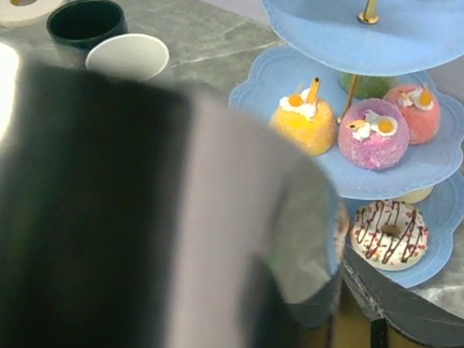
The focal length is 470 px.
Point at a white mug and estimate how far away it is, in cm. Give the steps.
Location: (129, 56)
Opposite edges: (94, 48), (169, 63)
Size in the image = √((169 - 94)² + (63 - 48)²) = 76 px
Real size ≈ 8.4 cm
Depth = focal length × real size / size in the image = 470 × 8.4 / 76 = 51.9 cm
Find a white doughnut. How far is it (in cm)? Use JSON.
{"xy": [389, 231], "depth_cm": 42.3}
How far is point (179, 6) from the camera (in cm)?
71.3
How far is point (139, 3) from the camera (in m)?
0.718
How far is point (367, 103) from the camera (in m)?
0.366
